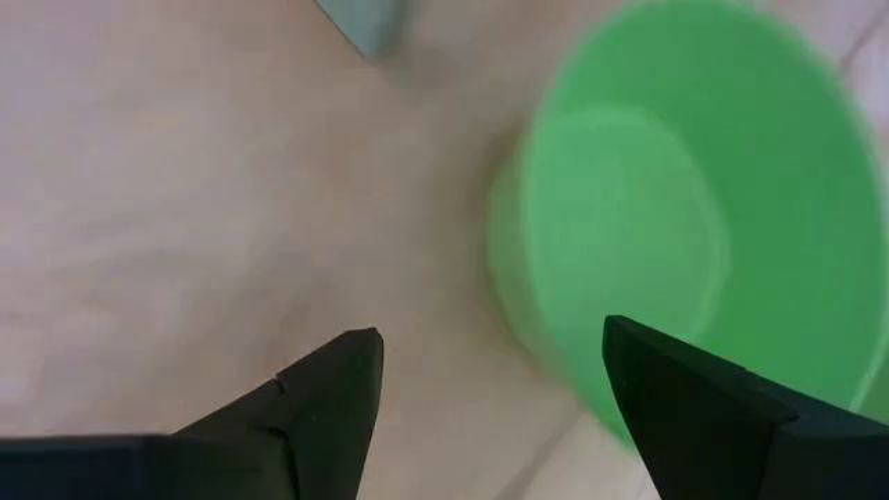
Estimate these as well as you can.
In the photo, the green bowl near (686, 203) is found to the right of the gripper.
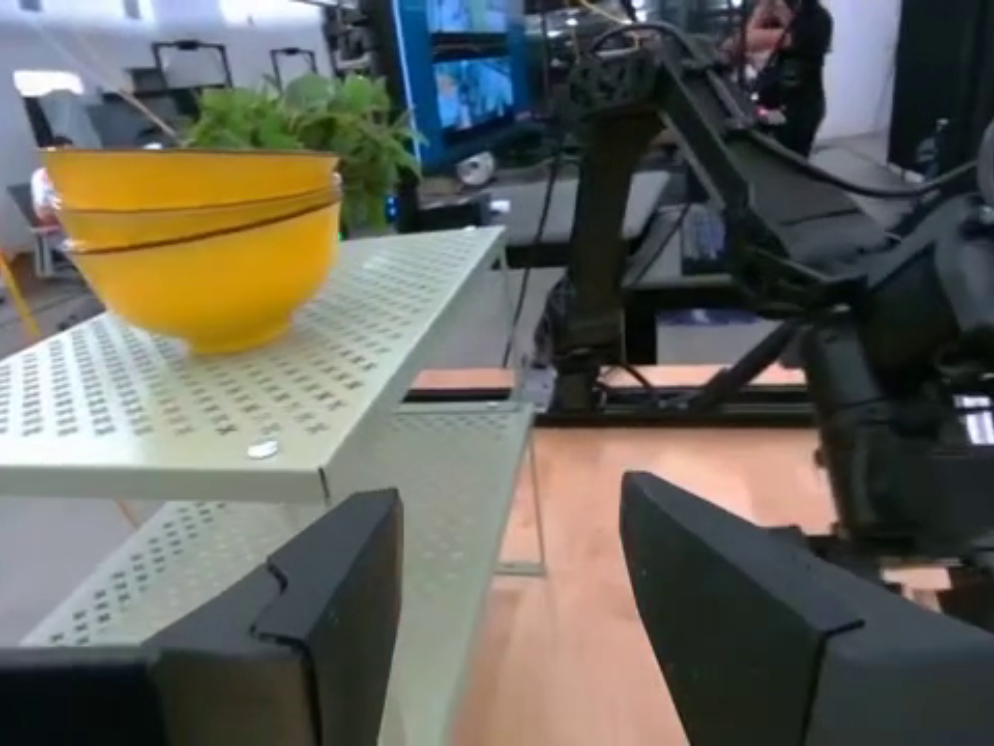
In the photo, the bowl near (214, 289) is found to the left of the gripper.
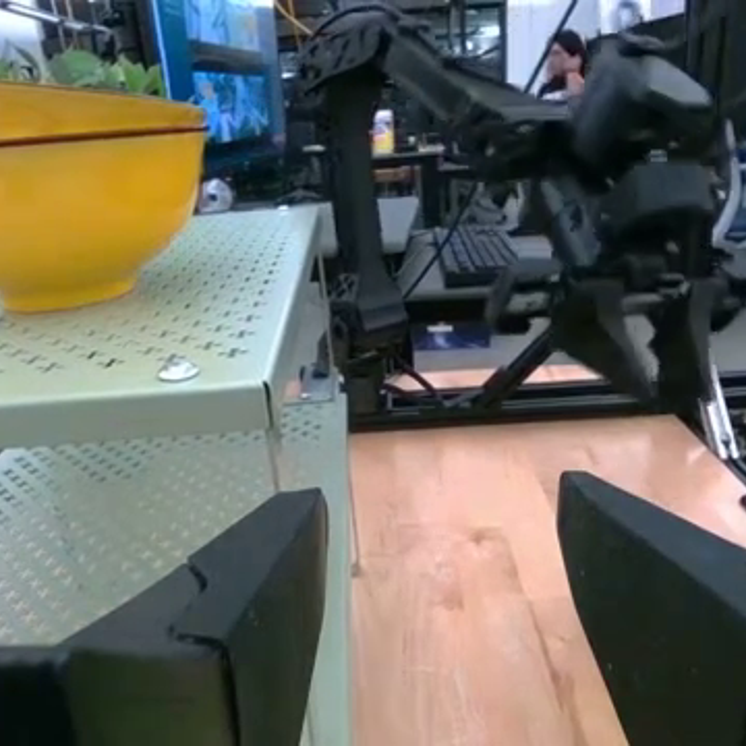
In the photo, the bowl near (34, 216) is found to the left of the gripper.
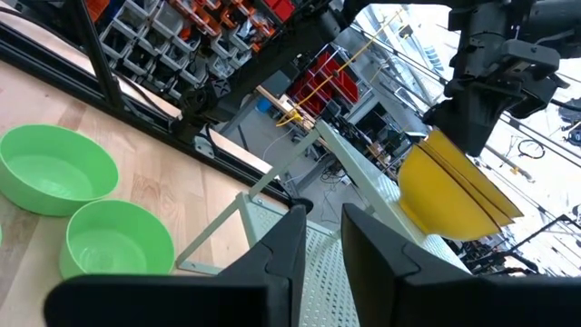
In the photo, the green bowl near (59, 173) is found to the left of the gripper.
